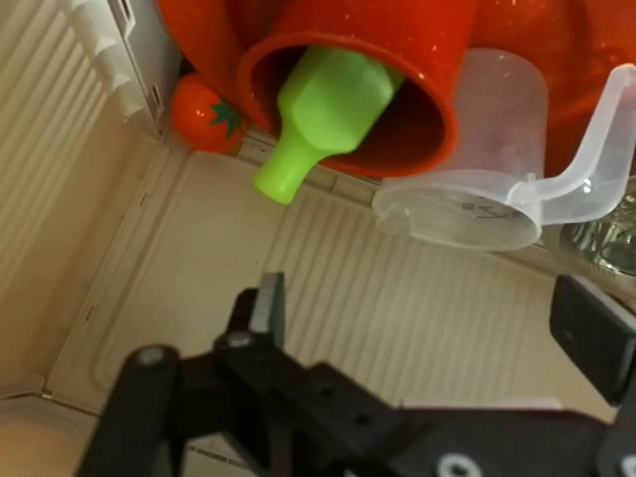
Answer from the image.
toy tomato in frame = YES
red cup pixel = 394,34
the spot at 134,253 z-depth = 37.0 cm
